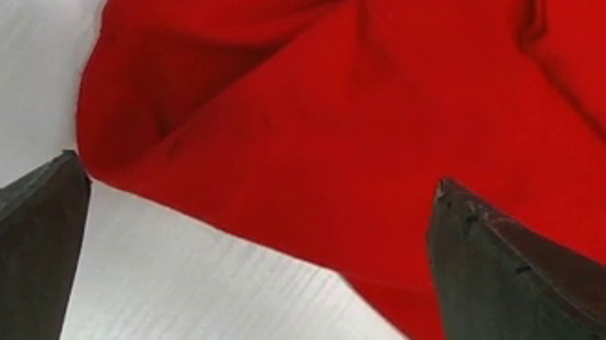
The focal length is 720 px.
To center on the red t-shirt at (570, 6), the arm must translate right.
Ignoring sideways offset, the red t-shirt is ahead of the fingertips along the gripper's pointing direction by 11 centimeters.
